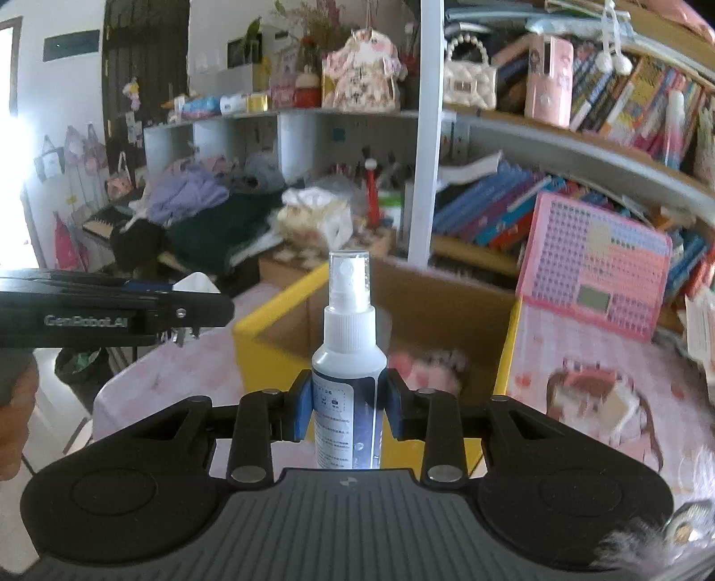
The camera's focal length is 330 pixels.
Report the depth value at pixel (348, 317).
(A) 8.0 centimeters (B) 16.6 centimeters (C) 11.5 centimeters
C
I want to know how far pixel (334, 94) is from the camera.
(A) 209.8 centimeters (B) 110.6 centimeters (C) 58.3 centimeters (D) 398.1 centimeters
C
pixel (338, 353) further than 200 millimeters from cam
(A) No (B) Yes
A
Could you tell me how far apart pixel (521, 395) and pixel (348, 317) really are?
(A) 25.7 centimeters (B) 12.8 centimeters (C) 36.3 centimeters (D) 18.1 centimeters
C
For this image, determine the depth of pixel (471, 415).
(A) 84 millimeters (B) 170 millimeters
A
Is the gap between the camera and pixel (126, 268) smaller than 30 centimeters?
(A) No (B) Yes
A
